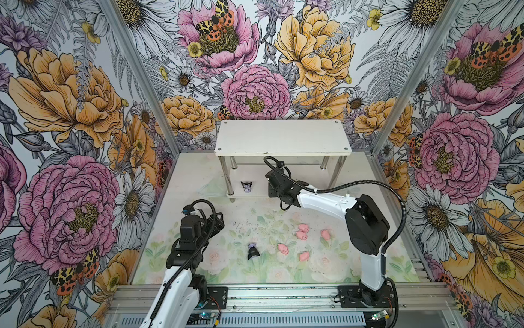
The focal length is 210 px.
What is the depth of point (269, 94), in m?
1.000
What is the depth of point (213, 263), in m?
0.826
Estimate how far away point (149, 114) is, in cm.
98.1
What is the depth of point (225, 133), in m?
0.816
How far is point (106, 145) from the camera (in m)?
0.714
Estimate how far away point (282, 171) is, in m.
0.729
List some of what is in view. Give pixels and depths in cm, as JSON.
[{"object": "purple black-eared figure toy", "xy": [247, 186], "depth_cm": 92.7}, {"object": "black purple figure toy", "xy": [252, 251], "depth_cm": 83.8}, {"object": "white two-tier shelf", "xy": [233, 139], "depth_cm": 79.6}, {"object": "aluminium base rail", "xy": [260, 297], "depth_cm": 76.7}]
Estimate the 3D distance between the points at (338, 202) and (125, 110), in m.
0.850
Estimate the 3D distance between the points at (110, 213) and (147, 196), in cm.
22.7
